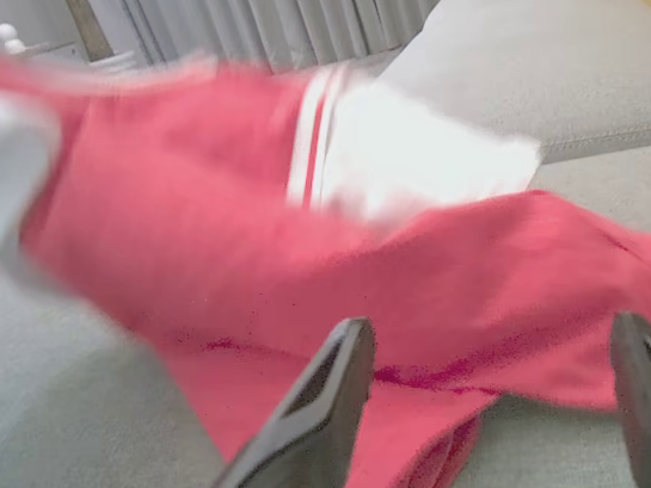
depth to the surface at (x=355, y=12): 3659 mm
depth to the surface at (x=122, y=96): 314 mm
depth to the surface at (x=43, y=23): 3452 mm
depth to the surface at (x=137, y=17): 4075 mm
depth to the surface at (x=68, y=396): 327 mm
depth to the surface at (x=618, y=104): 569 mm
